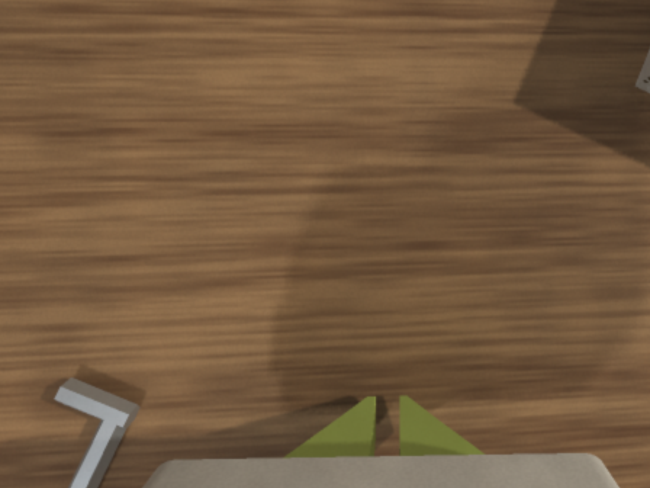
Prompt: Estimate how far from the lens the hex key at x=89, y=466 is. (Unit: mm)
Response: 174 mm or so.

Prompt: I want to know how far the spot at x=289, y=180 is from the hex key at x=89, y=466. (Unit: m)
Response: Roughly 0.116 m.

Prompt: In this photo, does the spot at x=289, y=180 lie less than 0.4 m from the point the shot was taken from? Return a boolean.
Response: true

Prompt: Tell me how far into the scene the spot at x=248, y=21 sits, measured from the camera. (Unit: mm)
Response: I'd estimate 181 mm.

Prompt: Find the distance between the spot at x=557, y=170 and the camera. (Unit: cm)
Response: Depth: 16.6 cm.

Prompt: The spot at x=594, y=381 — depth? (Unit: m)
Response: 0.162 m or so.

